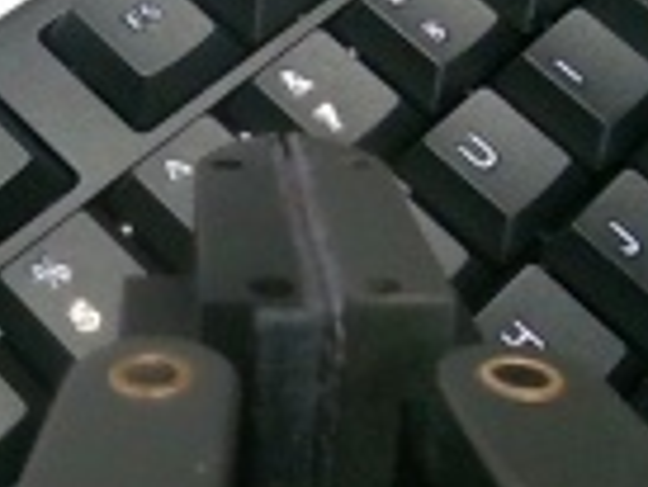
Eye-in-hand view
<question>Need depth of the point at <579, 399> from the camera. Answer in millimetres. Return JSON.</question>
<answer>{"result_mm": 76}</answer>
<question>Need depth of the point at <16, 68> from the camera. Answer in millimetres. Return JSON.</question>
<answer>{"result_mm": 121}</answer>
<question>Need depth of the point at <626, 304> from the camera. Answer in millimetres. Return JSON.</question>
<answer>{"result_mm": 119}</answer>
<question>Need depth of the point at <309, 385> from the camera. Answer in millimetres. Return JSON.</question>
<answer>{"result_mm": 81}</answer>
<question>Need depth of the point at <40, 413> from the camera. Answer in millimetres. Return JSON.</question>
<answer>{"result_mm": 101}</answer>
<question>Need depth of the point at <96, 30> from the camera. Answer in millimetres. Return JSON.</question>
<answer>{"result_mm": 122}</answer>
